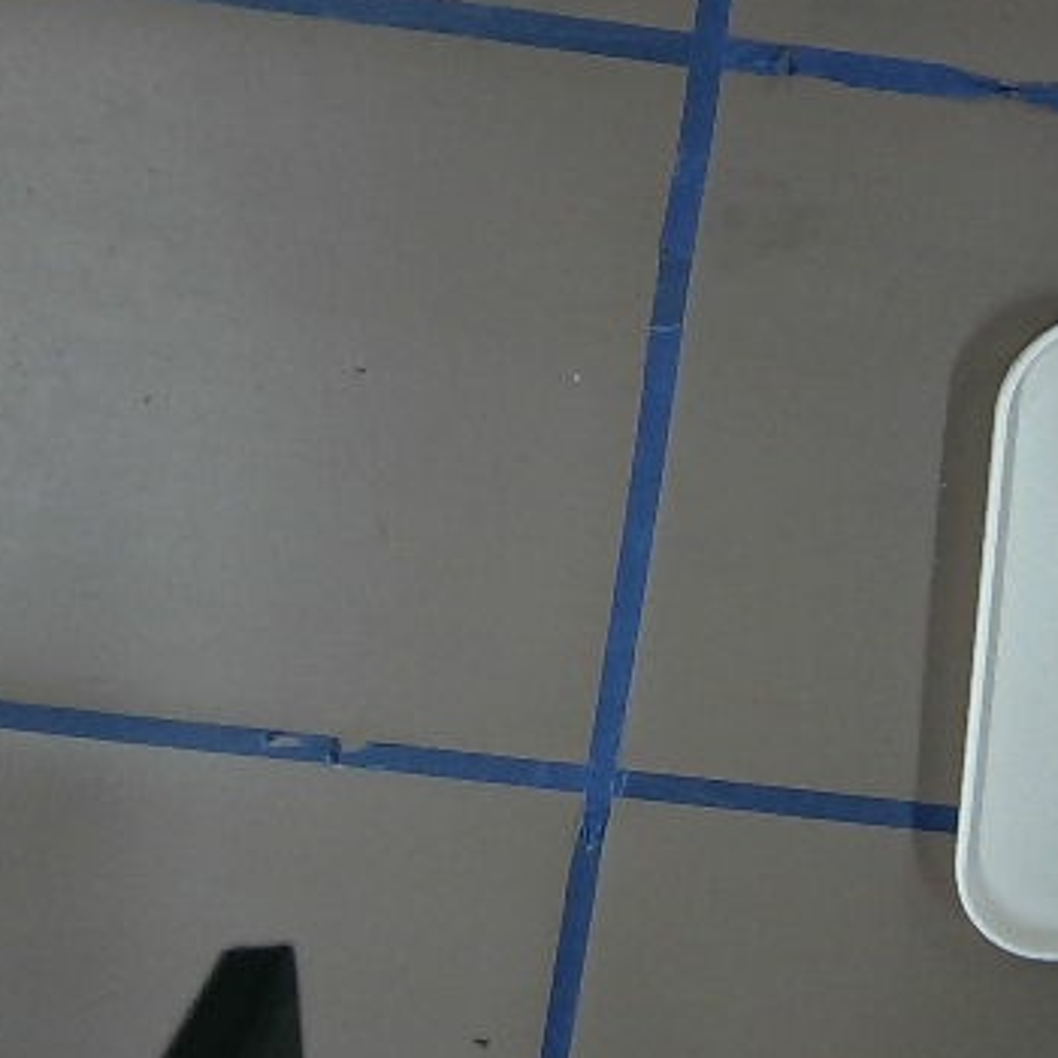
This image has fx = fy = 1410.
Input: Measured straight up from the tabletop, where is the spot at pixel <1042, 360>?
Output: approx. 0.00 m
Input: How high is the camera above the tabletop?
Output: approx. 0.44 m
